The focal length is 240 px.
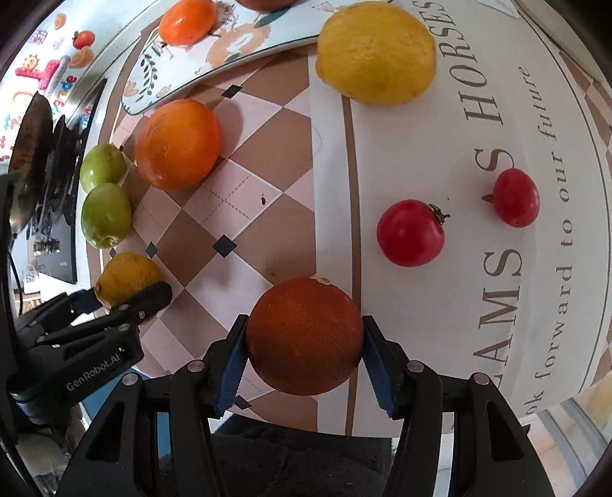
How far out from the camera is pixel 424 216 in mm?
91

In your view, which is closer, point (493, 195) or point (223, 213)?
point (493, 195)

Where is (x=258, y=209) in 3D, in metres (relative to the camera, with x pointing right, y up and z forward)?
(-0.028, 0.030, 0.139)

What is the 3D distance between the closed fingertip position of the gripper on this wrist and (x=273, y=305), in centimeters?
4.2

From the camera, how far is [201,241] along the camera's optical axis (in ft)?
0.506

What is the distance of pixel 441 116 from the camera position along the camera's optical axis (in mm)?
102

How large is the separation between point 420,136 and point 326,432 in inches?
7.93

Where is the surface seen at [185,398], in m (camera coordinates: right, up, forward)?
(-0.036, -0.042, 0.056)

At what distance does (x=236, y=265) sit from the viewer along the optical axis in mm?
147

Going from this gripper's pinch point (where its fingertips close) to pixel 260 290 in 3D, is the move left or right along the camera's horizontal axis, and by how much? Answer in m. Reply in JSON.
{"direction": "left", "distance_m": 0.028}

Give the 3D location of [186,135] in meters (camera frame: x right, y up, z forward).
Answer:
(-0.067, 0.070, 0.108)

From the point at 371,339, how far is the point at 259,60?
20.1cm

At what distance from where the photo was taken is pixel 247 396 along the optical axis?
15.3 cm

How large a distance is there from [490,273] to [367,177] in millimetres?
88

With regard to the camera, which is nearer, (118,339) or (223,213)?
(118,339)

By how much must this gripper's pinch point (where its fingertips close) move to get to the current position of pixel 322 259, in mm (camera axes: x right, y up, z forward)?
(9, 37, 1)

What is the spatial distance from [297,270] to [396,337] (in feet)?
0.224

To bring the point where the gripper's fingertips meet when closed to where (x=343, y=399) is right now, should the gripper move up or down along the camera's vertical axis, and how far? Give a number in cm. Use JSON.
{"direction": "down", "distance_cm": 5.3}

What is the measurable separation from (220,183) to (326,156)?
7.3 centimetres

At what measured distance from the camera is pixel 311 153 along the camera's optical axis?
12.7 cm

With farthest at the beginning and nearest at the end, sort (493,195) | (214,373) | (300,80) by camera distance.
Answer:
(300,80) > (493,195) > (214,373)

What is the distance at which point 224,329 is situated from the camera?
0.504 feet

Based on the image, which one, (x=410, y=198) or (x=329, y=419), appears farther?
(x=329, y=419)

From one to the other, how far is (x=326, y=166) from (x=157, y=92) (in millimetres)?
198

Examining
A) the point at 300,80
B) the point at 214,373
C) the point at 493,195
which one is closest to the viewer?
the point at 214,373

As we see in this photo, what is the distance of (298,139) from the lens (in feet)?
0.423

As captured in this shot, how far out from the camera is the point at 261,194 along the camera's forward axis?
0.453 feet
